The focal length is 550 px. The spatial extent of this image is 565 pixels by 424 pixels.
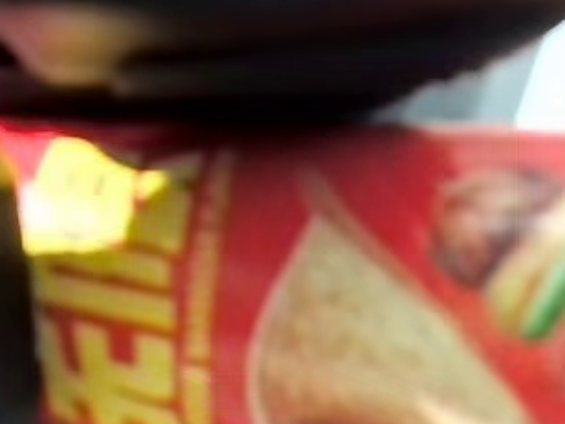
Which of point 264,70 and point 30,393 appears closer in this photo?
point 264,70

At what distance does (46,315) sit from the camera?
79 millimetres

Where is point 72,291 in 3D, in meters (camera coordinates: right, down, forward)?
(-0.031, 0.012, 0.078)

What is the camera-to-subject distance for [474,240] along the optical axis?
7.6cm

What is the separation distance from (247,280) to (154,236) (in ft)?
0.048

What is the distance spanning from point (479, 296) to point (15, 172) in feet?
0.218

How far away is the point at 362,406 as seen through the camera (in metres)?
0.078

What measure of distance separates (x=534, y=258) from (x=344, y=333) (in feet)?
0.085

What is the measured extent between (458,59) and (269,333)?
0.042 meters

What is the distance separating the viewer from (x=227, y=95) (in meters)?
0.066

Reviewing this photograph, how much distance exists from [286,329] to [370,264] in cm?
1.5

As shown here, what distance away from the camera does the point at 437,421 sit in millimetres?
77

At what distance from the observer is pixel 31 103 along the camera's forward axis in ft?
0.213

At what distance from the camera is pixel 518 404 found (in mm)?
75

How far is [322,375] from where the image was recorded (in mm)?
78

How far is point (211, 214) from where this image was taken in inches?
3.02

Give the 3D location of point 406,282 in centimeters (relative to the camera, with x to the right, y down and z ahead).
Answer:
(1.7, 1.0, 7.7)

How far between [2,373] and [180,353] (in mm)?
25

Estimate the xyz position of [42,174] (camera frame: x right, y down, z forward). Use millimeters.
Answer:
(-36, -6, 79)
